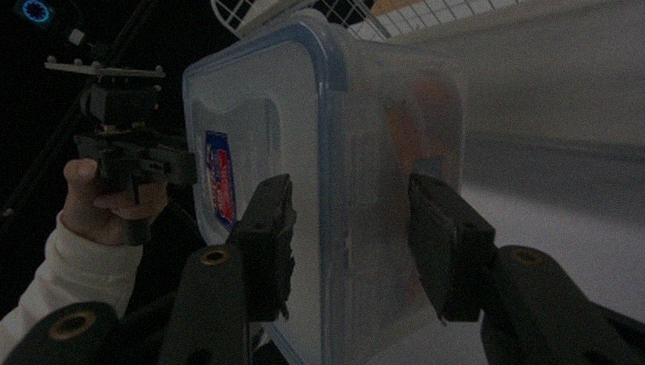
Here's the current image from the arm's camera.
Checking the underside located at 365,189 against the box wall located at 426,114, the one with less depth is the underside.
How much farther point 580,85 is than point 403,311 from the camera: 12.5 cm.
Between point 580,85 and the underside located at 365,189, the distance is 24.8 cm.
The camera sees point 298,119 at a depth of 10.2 cm.
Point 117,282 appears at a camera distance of 36.6 cm.
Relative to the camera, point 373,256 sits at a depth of 9.8 cm.
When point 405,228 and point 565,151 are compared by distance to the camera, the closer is point 405,228.
